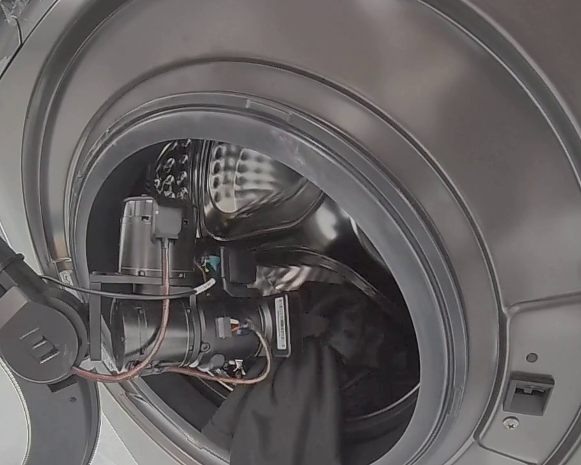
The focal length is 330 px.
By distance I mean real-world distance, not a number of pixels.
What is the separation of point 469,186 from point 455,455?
6.04 inches

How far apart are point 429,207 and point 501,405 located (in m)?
0.107

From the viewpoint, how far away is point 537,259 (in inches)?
4.67

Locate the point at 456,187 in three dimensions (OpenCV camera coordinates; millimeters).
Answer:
(64, -20, 128)

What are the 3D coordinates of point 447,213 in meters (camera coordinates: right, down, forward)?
(0.063, -0.010, 0.133)

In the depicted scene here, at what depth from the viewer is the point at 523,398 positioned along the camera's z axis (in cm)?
13.4

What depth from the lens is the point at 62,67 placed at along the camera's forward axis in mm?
186

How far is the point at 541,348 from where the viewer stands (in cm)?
12.6

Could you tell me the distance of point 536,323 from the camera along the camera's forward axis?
0.409 ft

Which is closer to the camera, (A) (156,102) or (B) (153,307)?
(A) (156,102)

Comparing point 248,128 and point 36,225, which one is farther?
point 36,225

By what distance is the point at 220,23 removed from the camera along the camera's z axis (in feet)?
0.464

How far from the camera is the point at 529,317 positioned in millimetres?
126

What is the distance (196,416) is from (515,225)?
329 mm

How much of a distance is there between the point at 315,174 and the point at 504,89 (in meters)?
0.080

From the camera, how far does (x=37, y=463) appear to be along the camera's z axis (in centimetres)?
25.7

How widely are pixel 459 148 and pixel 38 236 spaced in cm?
35.4

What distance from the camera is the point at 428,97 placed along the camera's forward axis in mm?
121

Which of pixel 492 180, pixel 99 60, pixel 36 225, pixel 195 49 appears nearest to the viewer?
pixel 492 180

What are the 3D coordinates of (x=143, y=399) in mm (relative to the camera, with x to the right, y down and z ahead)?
(-167, 185, 319)

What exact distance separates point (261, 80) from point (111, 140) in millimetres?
108

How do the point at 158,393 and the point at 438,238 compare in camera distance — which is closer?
the point at 438,238

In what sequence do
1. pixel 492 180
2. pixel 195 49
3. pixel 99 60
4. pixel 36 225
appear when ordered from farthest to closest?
1. pixel 36 225
2. pixel 99 60
3. pixel 195 49
4. pixel 492 180
